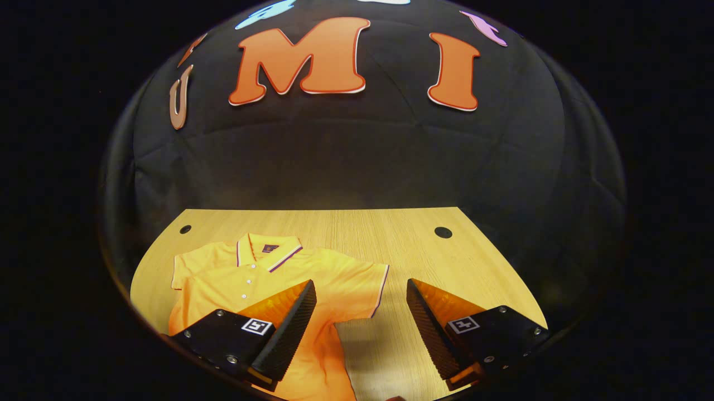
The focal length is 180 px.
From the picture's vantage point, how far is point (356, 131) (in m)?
0.410

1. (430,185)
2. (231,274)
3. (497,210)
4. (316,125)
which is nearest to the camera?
(231,274)

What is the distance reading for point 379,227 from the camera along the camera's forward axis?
487mm

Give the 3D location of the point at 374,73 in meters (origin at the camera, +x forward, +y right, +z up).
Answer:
(0.308, 0.038, 0.349)

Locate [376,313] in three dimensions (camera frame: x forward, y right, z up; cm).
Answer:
(24.7, 3.2, -20.4)

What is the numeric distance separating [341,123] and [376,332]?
492 mm

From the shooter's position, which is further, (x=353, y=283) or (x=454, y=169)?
(x=454, y=169)

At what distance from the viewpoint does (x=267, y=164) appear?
44.9cm

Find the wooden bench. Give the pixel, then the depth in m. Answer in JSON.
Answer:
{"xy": [401, 239], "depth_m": 0.438}

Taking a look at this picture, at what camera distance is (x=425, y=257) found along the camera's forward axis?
1.221 ft

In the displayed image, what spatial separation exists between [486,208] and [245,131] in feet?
2.937

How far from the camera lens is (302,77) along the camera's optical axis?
0.302 metres

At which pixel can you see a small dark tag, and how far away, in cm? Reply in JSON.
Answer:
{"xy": [270, 248], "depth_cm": 38.1}

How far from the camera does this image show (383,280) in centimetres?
31.5

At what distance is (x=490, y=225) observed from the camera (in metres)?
0.628

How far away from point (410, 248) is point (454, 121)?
1.325 feet

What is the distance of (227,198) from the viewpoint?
512 mm

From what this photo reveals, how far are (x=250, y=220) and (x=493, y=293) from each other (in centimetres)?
69.1

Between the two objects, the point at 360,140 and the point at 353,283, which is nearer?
the point at 353,283
